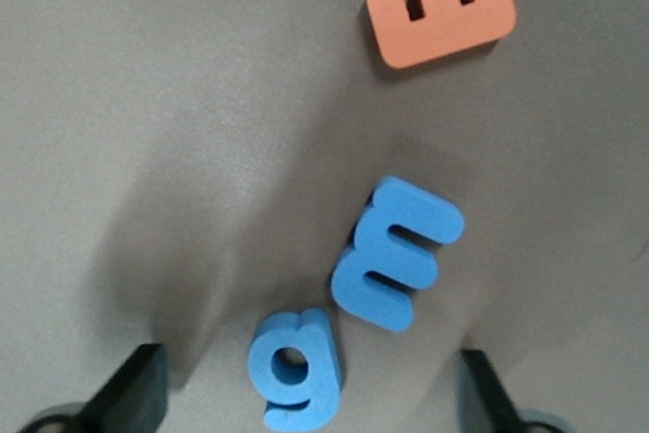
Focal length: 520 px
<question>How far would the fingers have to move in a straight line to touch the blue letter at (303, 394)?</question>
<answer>2.2 centimetres.</answer>
